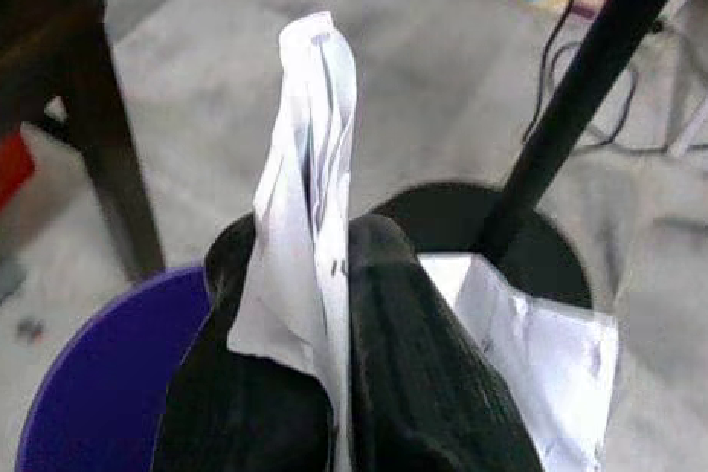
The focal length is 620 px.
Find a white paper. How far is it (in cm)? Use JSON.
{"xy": [292, 313], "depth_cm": 6.6}
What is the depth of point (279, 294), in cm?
6.7
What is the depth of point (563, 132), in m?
0.552
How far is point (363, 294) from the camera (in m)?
0.070
